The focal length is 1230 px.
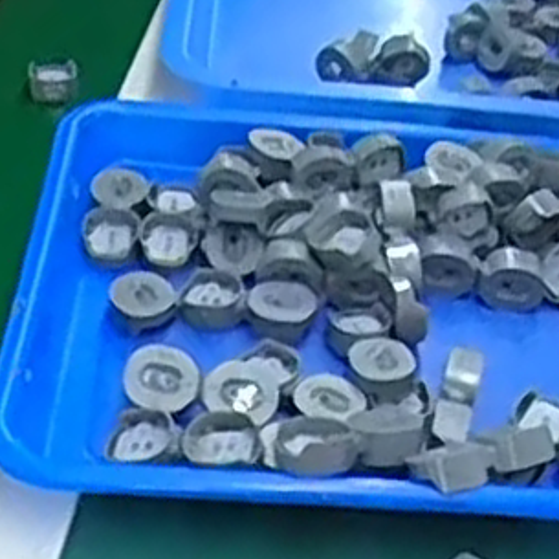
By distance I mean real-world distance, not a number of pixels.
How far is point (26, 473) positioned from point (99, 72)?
0.436m

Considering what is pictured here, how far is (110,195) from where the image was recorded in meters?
0.562

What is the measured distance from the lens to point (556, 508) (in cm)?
42.3

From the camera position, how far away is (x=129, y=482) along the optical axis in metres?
0.427

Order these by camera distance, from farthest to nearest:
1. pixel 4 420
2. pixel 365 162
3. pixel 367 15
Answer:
pixel 367 15, pixel 365 162, pixel 4 420

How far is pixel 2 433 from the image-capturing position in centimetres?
43.0

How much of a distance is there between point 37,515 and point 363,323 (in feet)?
0.522

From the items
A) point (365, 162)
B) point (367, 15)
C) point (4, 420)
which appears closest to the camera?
point (4, 420)

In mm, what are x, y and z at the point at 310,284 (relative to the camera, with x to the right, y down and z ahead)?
(13, 2, 521)

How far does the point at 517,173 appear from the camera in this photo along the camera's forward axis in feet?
1.850

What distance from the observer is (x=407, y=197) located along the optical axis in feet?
1.750

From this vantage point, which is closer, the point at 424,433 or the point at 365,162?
the point at 424,433

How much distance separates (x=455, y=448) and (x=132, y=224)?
0.625 feet

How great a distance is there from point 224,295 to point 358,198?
0.094 m

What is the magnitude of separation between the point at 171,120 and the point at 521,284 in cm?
18.6

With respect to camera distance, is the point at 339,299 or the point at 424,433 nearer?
the point at 424,433

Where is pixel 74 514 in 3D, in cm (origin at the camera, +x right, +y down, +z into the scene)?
(-7.2, 8.3, 43.1)

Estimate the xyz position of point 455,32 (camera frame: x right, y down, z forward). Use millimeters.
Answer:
(103, -144, 723)

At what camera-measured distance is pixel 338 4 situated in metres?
0.842

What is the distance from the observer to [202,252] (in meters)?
0.534

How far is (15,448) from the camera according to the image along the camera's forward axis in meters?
0.426

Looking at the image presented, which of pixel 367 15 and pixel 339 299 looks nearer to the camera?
pixel 339 299
